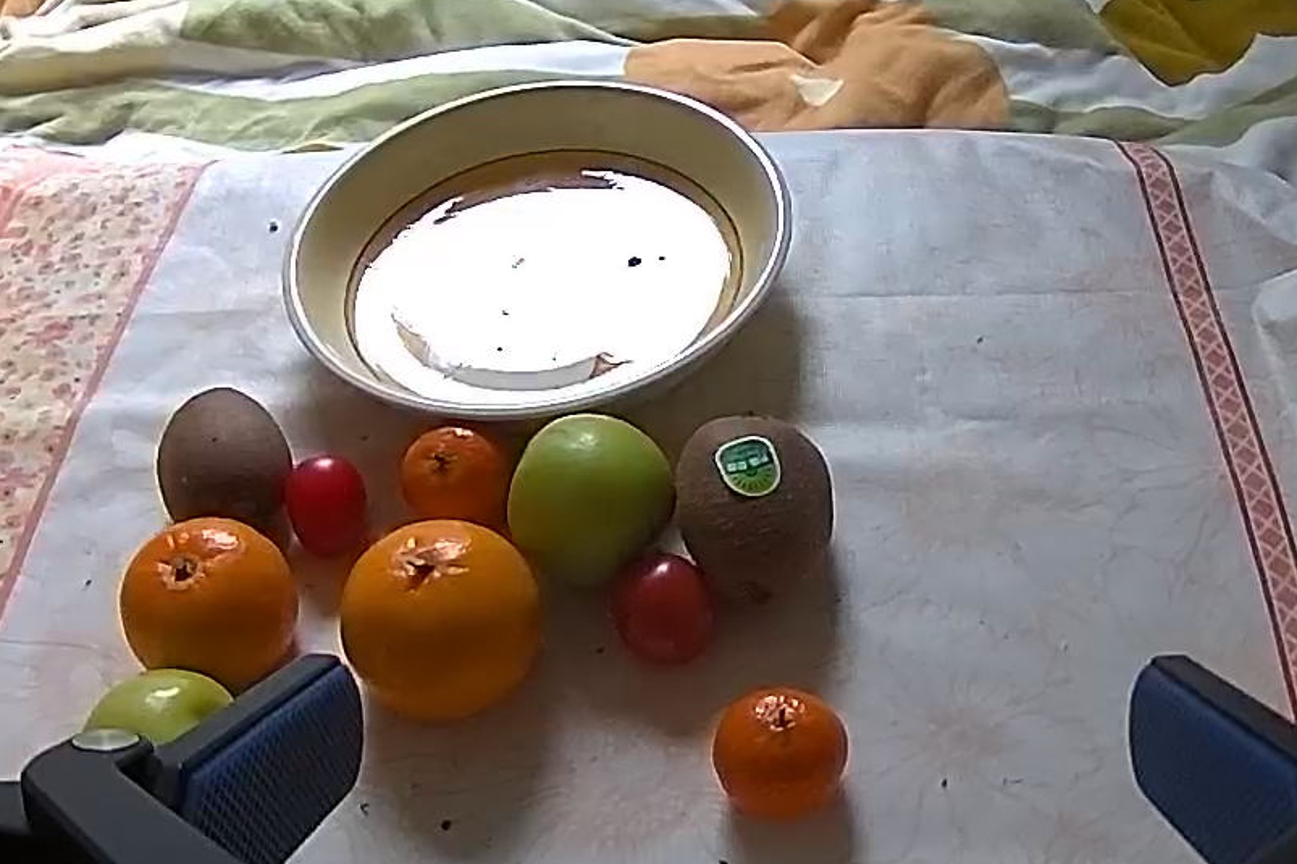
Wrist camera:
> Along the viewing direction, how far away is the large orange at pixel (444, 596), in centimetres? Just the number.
33.9
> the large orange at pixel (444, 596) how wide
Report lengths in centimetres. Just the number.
6.0
